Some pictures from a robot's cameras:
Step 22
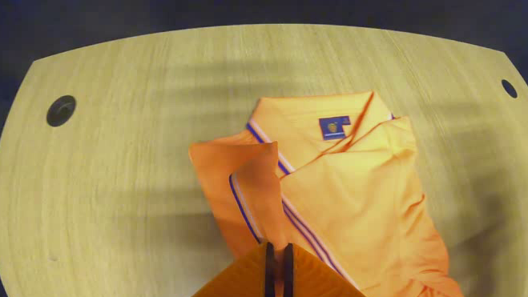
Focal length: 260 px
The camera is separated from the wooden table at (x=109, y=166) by 273 mm.
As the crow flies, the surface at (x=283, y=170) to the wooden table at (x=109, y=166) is 209 mm.
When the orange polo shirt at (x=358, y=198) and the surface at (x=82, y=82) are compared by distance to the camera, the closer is the orange polo shirt at (x=358, y=198).
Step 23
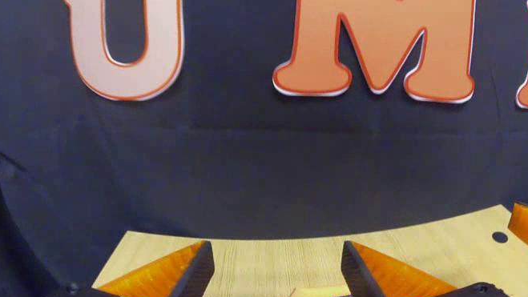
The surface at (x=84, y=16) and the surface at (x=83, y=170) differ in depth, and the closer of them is the surface at (x=84, y=16).
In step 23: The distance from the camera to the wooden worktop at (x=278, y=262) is 523 mm.
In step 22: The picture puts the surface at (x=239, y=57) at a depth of 355 mm.
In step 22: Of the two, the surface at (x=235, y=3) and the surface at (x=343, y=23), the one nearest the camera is the surface at (x=235, y=3).
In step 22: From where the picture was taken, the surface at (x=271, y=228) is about 146 mm away.
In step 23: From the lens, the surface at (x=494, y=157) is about 429 mm away.
